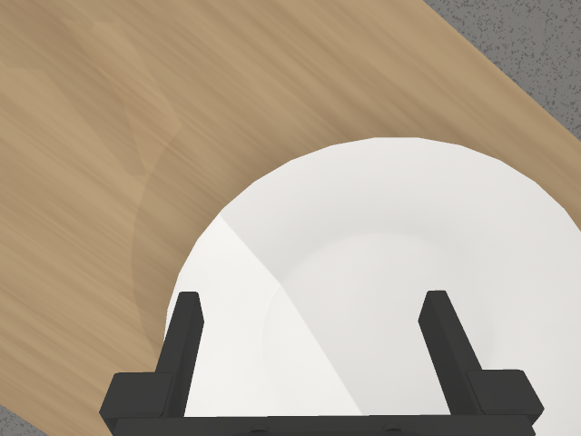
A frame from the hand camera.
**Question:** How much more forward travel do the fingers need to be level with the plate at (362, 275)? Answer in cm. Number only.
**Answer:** 2.8

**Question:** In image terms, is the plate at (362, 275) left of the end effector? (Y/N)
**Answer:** N

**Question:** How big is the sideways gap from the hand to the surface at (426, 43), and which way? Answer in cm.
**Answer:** right 5.0

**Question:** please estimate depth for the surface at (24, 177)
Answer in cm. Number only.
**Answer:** 17.1

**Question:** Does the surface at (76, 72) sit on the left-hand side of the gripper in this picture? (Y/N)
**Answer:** Y

